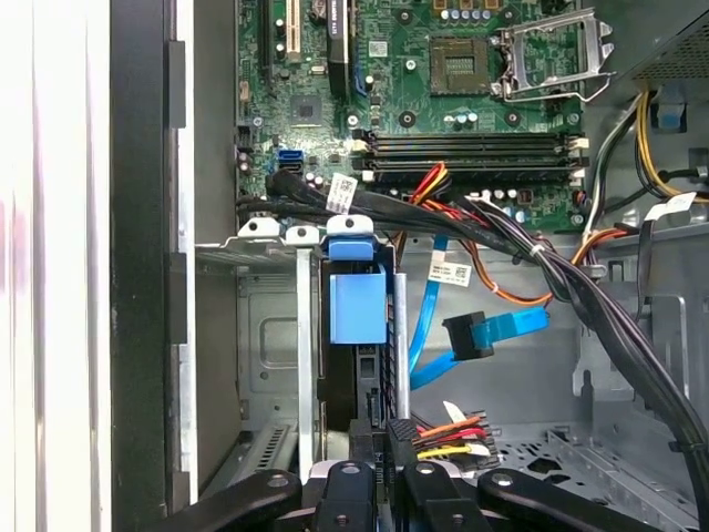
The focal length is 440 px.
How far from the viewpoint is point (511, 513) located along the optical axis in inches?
4.10

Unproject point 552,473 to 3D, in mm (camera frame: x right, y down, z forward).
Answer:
(120, 121, 260)

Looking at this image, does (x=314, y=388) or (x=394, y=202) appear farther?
(x=394, y=202)

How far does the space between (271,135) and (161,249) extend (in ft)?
0.59

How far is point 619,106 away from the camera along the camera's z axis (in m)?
0.32

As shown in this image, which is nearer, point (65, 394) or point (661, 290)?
point (661, 290)

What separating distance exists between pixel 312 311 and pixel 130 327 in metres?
0.06

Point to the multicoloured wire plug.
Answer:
[452,437]

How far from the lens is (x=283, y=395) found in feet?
1.03

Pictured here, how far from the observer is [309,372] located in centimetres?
16.6

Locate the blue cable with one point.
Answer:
[479,334]

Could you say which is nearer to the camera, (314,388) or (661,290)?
(314,388)

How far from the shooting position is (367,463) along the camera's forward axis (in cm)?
11.8

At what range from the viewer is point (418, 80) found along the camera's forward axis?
0.31 m

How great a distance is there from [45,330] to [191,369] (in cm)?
23.9

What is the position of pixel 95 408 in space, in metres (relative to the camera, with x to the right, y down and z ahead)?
(-0.188, 0.101, 0.320)

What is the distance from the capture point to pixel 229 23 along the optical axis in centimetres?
29.7

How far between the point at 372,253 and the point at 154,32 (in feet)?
0.36

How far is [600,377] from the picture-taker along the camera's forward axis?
263 mm
